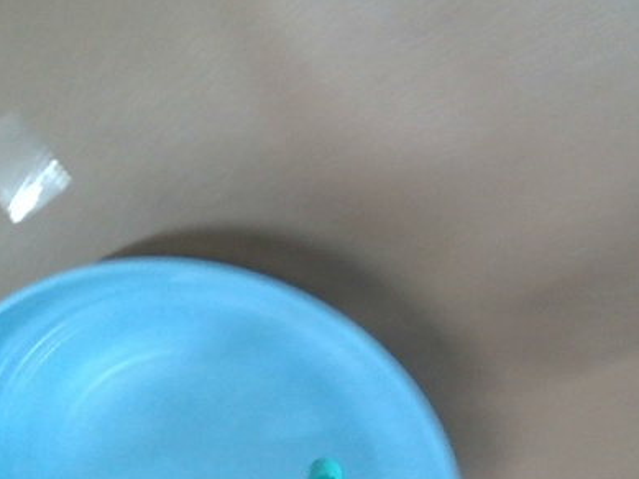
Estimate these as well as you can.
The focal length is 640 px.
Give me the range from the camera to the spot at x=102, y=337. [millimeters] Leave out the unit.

234

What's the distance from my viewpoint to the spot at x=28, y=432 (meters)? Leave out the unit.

0.25

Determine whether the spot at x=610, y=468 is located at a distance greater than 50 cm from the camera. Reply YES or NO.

NO

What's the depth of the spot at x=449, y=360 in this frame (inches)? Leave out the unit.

9

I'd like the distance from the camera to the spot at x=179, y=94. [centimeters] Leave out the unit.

22

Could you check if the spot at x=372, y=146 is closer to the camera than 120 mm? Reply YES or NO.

NO

